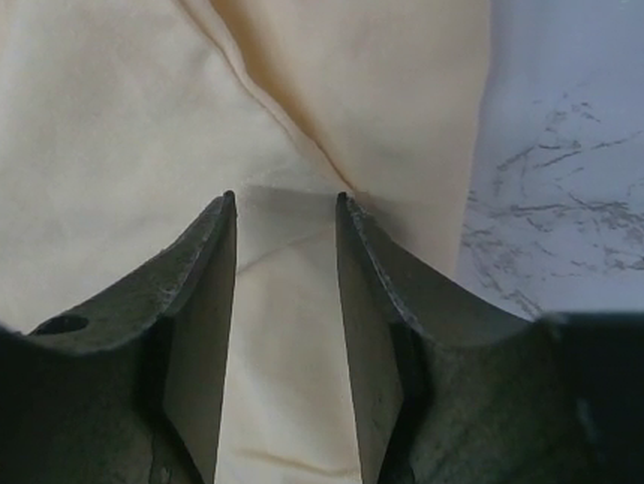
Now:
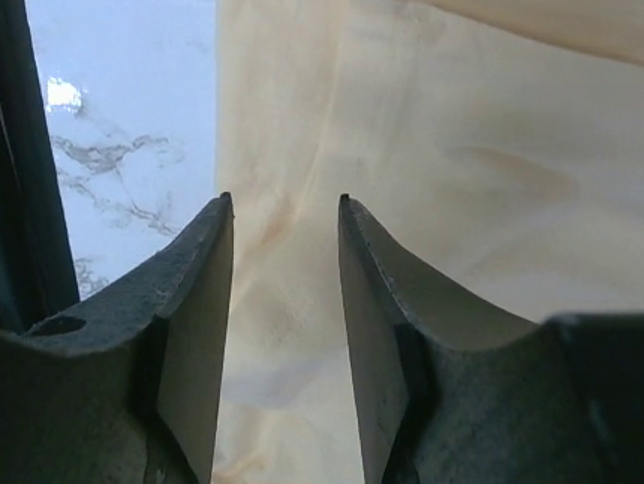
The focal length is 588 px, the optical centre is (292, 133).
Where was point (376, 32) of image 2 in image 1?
out of view
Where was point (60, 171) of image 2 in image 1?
out of view
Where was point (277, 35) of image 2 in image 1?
out of view
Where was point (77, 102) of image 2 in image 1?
out of view
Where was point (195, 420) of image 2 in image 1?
on the gripper
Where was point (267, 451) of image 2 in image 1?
out of view
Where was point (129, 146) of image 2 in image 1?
out of view
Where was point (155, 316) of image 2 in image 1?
on the gripper
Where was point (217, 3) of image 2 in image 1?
out of view
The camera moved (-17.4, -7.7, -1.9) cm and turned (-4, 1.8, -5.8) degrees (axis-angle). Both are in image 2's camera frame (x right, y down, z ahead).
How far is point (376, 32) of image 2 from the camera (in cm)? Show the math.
In image 1: out of view, so can't triangulate
Estimated depth ≈ 17.3 cm
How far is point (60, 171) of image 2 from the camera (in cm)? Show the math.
In image 1: out of view, so can't triangulate
Estimated depth ≈ 24.4 cm
